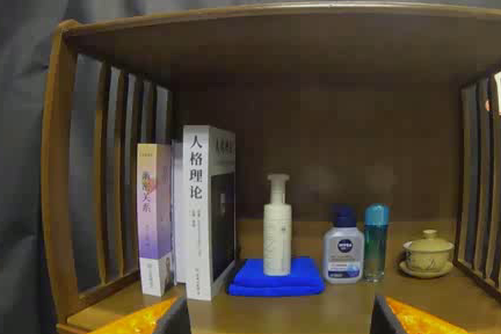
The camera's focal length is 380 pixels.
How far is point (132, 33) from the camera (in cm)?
37.2
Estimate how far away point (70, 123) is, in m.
0.38
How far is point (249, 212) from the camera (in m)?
0.67
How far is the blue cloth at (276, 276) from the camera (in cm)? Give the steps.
Actual span: about 12.6 cm
Edge pixels: (230, 279), (320, 275)
Span in pixels = sqrt((320 - 230)^2 + (279 - 275)^2) = 90 px
Distance from the camera = focal length * actual span / span in pixels = 380 * 12.6 / 90 = 53.2 cm
